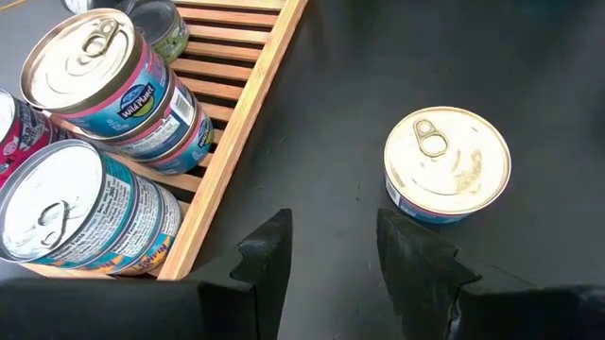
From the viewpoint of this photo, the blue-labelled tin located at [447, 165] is 21.2 centimeters away.
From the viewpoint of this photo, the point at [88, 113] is 19.5 centimeters away.
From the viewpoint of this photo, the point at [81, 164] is 20.3 centimeters away.
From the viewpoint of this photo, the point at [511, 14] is 31.2 centimeters away.
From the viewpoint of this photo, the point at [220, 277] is 6.3 centimeters away.
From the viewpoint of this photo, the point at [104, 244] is 20.3 centimeters away.
